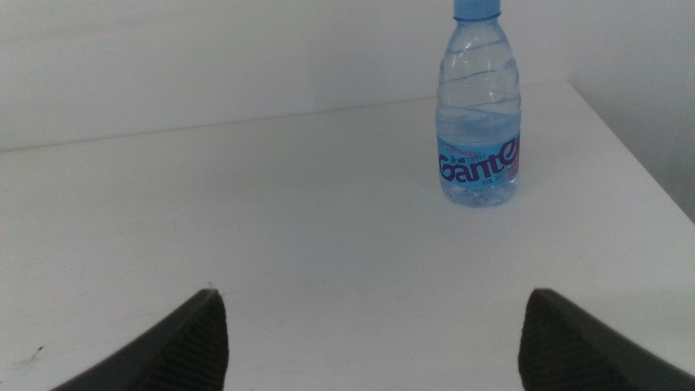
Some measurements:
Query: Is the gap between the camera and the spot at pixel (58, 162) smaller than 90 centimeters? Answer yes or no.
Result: yes
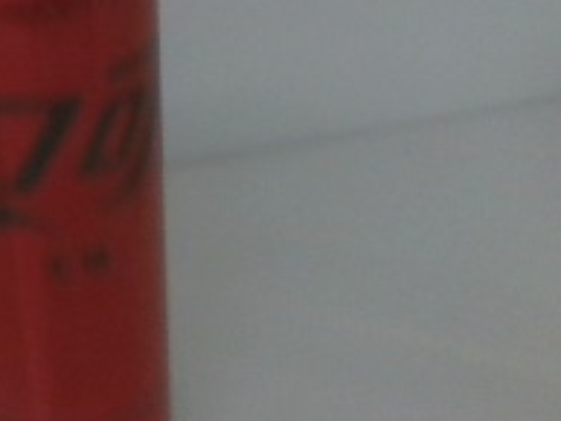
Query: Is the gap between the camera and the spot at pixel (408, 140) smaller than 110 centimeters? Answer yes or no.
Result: yes
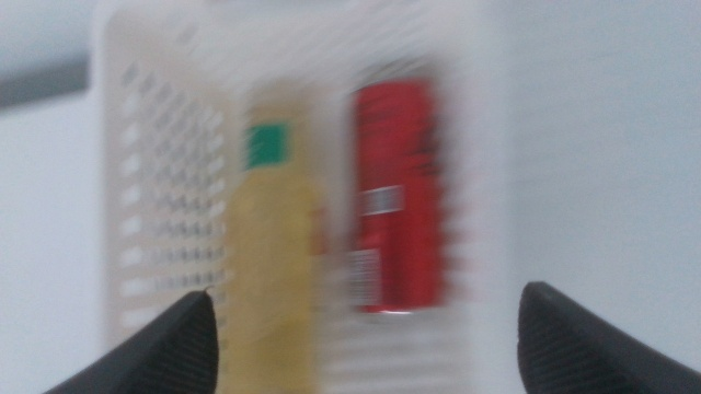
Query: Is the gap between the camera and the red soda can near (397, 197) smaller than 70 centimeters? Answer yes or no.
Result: yes
